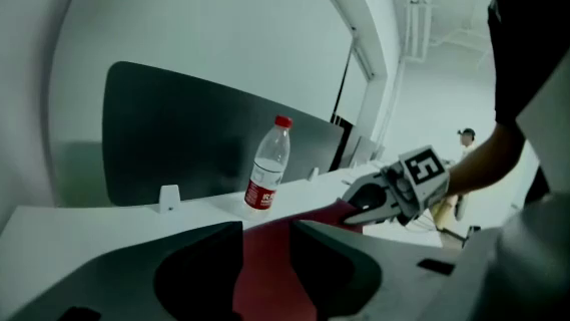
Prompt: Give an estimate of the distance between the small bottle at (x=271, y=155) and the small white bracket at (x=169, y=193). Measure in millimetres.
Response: About 204 millimetres, straight-line.

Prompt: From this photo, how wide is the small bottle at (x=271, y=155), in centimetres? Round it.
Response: Close to 6 centimetres.

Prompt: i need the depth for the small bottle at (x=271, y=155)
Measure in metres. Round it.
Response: Approximately 0.27 metres.

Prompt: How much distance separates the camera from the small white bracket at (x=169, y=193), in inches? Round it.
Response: The camera is 10 inches from the small white bracket at (x=169, y=193).

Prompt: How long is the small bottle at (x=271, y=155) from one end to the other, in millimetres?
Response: My estimate is 183 millimetres.

